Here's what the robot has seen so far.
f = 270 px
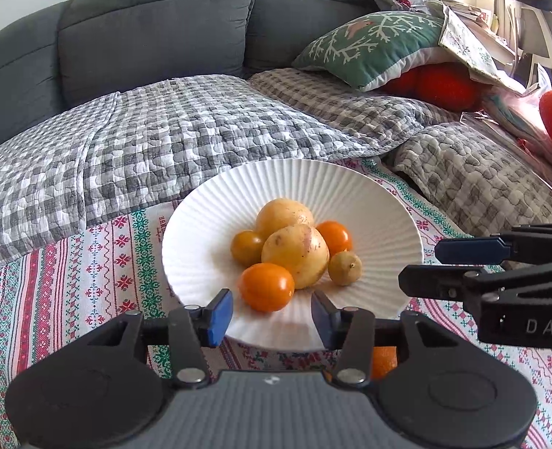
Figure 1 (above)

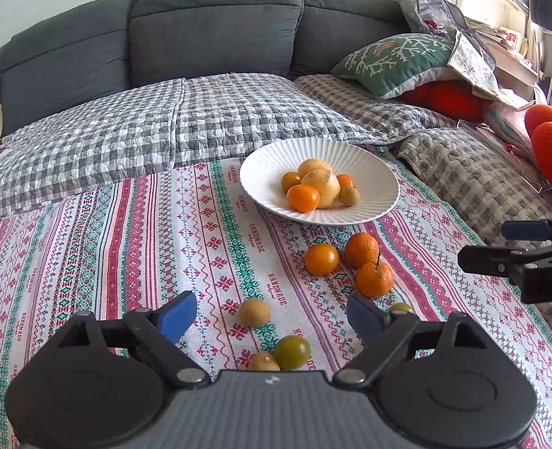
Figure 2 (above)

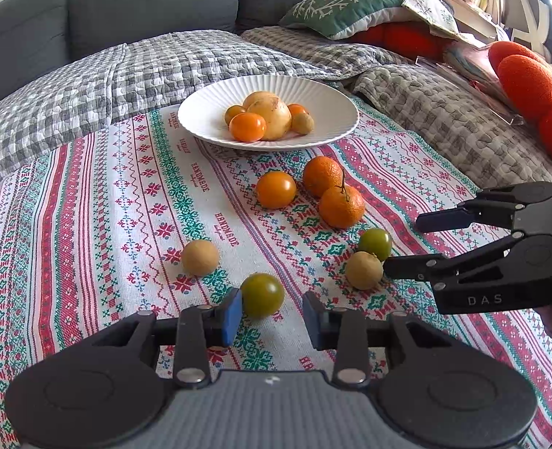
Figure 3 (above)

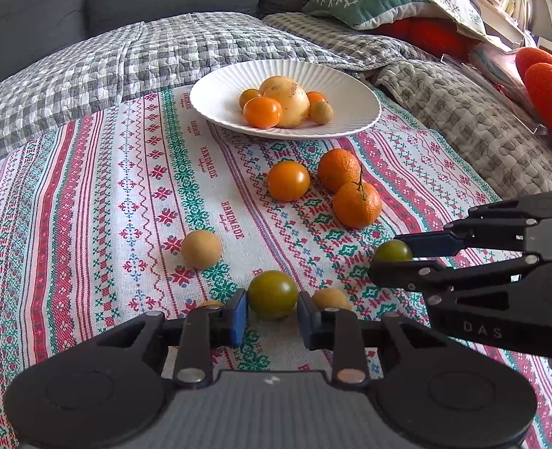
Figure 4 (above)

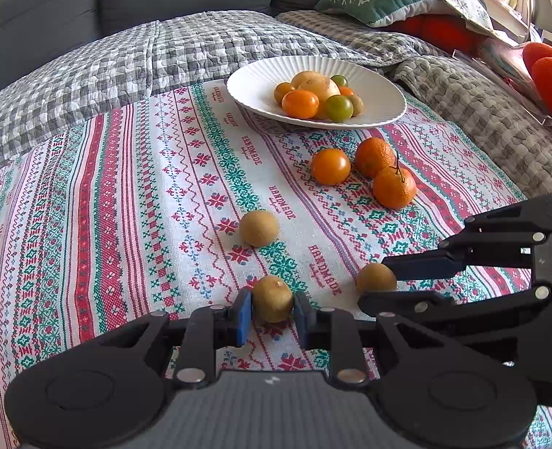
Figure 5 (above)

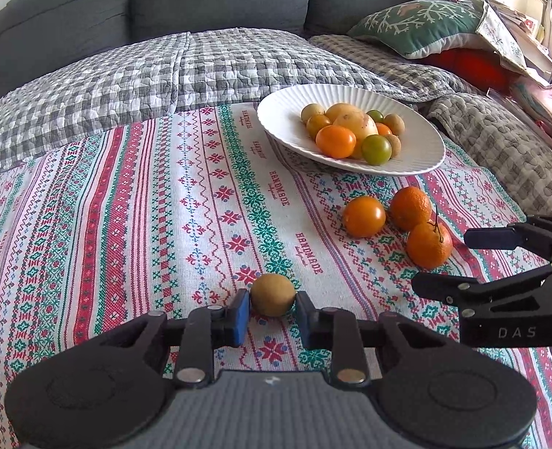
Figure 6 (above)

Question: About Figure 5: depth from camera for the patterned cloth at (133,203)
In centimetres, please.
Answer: About 21.3 centimeters

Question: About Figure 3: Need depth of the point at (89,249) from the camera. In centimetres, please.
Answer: About 19.3 centimeters

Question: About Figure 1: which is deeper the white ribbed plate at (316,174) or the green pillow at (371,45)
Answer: The green pillow

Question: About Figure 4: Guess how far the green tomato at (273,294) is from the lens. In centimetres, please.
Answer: About 14.1 centimeters

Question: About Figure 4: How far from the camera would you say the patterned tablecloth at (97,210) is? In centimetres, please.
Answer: About 20.0 centimeters

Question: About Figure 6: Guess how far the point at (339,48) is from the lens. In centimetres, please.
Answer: About 61.3 centimeters

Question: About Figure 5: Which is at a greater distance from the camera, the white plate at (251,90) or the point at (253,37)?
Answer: The point at (253,37)

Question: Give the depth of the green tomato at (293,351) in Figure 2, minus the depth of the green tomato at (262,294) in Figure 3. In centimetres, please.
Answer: 3.6 centimeters

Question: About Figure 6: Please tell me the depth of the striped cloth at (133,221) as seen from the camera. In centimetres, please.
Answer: About 20.6 centimeters

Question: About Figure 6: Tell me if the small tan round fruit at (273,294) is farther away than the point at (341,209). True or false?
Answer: False

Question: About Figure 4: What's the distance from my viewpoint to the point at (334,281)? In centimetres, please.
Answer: About 18.1 centimeters

